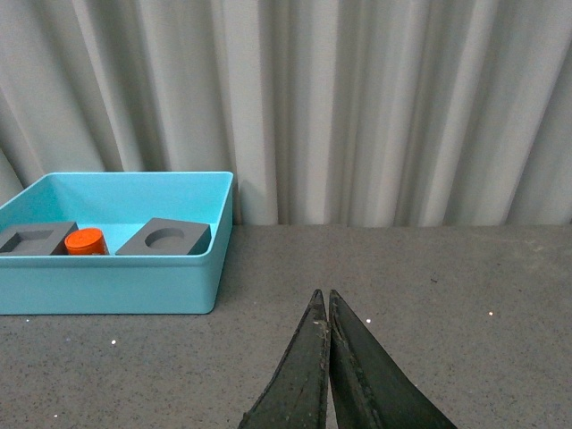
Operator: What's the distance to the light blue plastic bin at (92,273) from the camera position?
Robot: The light blue plastic bin at (92,273) appears at a camera distance of 416 millimetres.
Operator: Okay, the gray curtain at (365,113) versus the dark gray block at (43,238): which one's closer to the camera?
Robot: Of the dark gray block at (43,238) and the gray curtain at (365,113), the one nearer the lens is the dark gray block.
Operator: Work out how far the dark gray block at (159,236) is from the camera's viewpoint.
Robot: The distance from the camera to the dark gray block at (159,236) comes out to 491 millimetres.
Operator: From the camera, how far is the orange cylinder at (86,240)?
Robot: The distance from the camera to the orange cylinder at (86,240) comes out to 463 millimetres.
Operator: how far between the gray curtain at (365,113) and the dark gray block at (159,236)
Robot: In the real scene, the gray curtain at (365,113) and the dark gray block at (159,236) are separated by 380 millimetres, point to point.
